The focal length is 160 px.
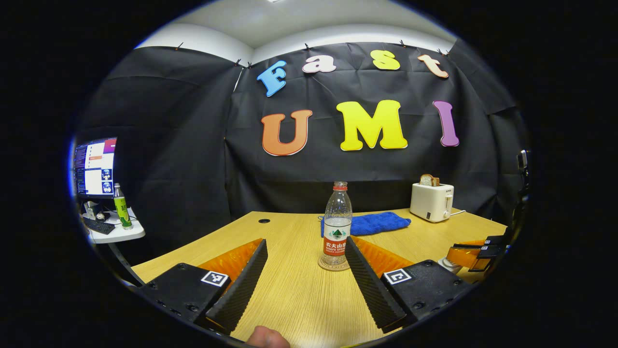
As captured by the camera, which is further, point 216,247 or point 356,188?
point 356,188

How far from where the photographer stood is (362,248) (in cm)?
11.7

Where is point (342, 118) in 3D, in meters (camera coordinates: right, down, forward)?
(0.167, -0.328, 0.687)

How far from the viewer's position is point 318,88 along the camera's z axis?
730mm

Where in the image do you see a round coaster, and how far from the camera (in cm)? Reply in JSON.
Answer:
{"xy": [333, 268], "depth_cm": 26.8}

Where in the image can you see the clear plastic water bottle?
(336, 223)

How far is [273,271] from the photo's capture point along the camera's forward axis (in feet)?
0.862

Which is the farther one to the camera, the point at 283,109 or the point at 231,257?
the point at 283,109

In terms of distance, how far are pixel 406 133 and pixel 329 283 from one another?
778 mm

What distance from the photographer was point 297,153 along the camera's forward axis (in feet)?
2.414

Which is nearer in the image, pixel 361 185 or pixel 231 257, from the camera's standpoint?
pixel 231 257

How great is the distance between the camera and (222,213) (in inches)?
31.39

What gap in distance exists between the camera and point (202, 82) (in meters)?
0.651

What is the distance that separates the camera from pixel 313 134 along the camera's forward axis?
721mm

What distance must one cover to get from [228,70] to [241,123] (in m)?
0.619

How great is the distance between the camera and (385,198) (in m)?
0.671

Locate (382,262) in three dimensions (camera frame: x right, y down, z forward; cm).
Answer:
(5.6, 7.2, 8.9)

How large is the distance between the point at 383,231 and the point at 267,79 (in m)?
1.197

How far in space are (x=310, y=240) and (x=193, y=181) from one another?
687 mm
